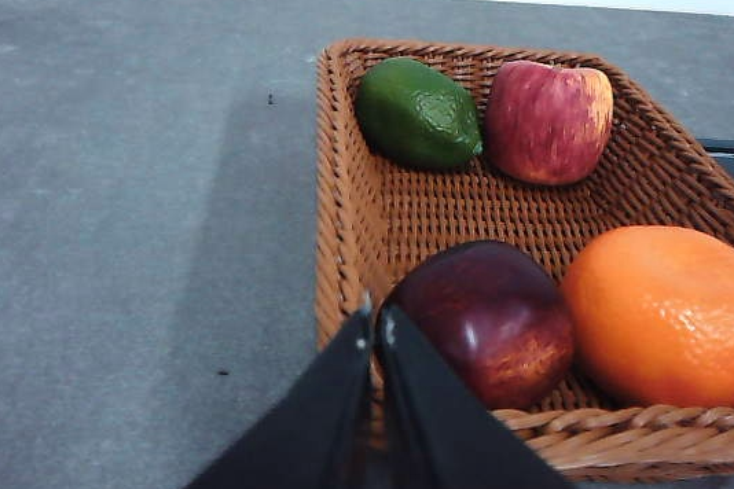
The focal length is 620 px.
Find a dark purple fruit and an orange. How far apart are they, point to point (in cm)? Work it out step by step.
Dark purple fruit: pixel (483, 322), depth ≈ 19.9 cm
Orange: pixel (672, 315), depth ≈ 21.2 cm
Offset across the image ≈ 6.6 cm
Depth offset = 21.2 − 19.9 = 1.3 cm
Straight-line distance = √(offset across the image² + depth offset²) = √(6.6² + 1.3²) = 6.7 cm
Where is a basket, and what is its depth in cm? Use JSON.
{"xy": [352, 219], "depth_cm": 24.4}
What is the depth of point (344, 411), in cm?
8.7
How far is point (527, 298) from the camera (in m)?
0.21
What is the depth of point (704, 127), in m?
0.50
